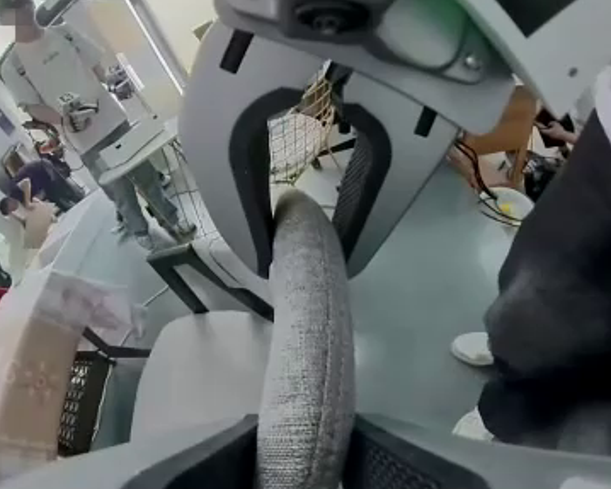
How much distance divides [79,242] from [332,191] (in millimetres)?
2600

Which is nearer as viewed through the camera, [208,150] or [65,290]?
[208,150]

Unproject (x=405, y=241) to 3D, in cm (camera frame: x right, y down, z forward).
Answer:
(44.7, -2.3, 111.4)

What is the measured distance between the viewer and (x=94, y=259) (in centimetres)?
198.2

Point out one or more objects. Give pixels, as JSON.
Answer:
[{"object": "backrest", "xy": [305, 319]}]

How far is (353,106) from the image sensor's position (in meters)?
0.088

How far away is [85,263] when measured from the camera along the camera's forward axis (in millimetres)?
2016

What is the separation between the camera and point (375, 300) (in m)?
0.965

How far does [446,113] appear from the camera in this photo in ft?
0.267

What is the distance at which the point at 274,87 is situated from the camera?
0.081 meters

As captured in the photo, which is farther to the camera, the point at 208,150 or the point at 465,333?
the point at 465,333

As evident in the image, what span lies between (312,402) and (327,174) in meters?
1.579

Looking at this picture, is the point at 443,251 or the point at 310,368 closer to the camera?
the point at 310,368

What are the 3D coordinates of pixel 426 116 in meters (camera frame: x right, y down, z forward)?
(0.044, -0.049, 0.089)

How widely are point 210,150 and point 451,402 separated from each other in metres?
0.908

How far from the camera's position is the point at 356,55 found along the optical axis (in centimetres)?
7.3

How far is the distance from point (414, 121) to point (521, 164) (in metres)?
1.679

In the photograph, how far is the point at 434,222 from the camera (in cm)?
114.1
